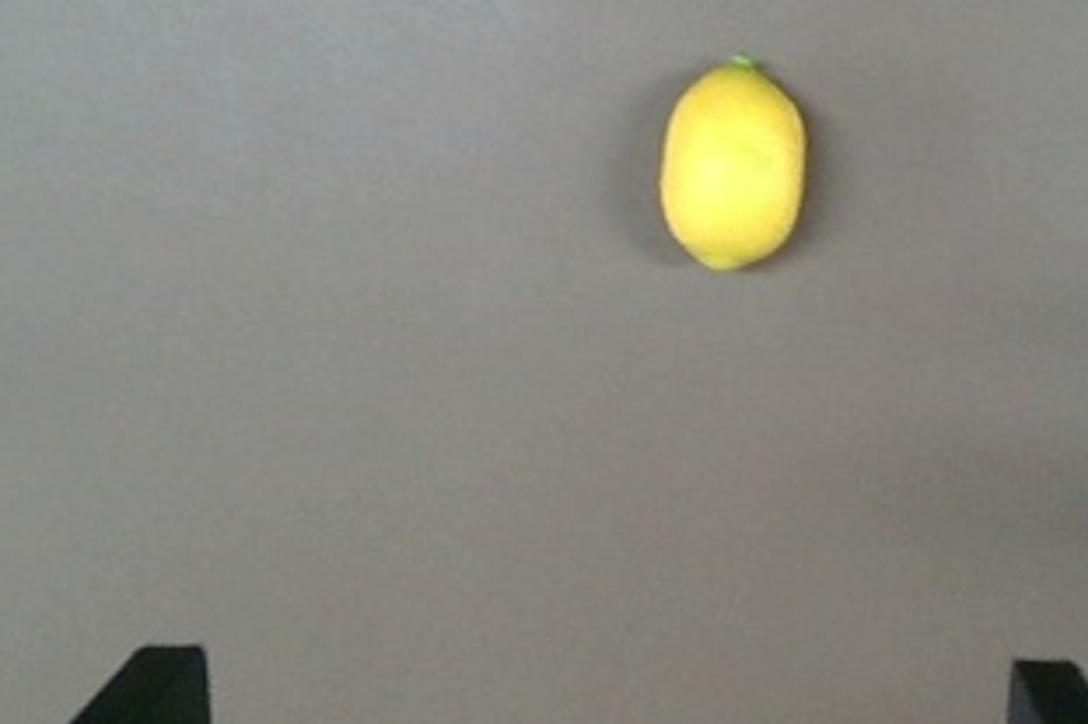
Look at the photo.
How long would the lemon be if I held it up to a ruler? Use metres. Return JSON.
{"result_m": 0.090}
Does the lemon have a width larger than 0.079 m? Return JSON.
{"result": false}
Need depth of the lemon from the camera. Use metres. Return JSON.
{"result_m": 0.569}
